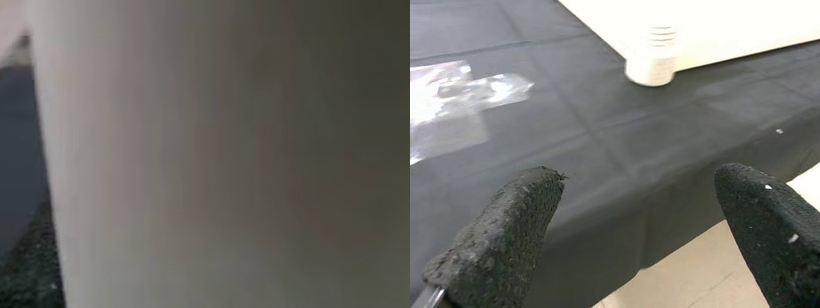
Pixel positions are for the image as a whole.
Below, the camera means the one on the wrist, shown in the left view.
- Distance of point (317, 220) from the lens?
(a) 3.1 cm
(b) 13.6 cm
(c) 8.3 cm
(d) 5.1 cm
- d
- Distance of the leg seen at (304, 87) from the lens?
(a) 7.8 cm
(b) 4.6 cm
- b
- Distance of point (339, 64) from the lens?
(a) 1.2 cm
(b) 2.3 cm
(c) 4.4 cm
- c
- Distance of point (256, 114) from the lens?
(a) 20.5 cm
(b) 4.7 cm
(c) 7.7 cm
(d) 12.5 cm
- b
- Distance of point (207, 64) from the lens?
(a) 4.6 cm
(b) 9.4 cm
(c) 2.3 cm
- a
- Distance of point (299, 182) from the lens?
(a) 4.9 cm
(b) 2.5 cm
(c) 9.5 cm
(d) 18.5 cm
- a
